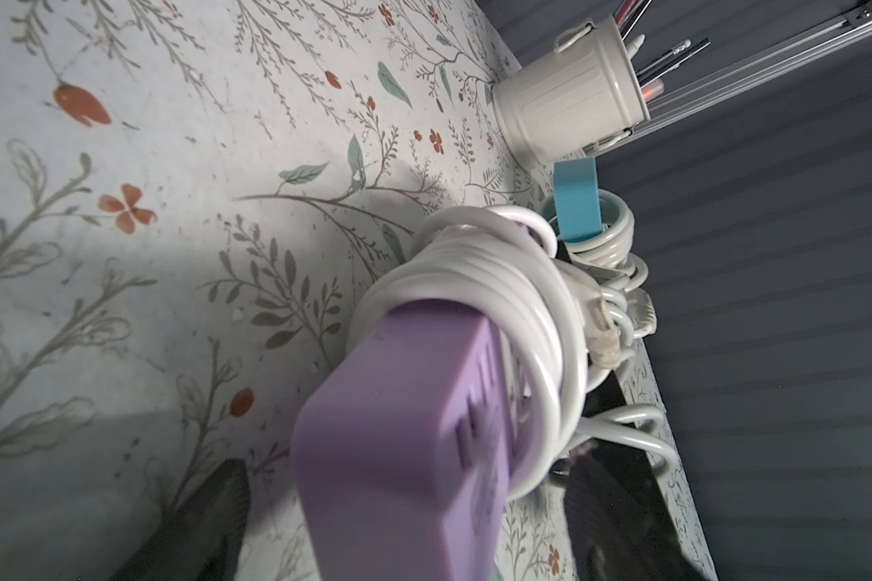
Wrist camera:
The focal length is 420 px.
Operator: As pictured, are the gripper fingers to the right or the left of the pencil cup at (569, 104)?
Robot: left
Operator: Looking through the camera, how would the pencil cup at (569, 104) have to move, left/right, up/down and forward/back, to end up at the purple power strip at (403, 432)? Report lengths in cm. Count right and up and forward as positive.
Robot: -14.3, -14.4, -28.7
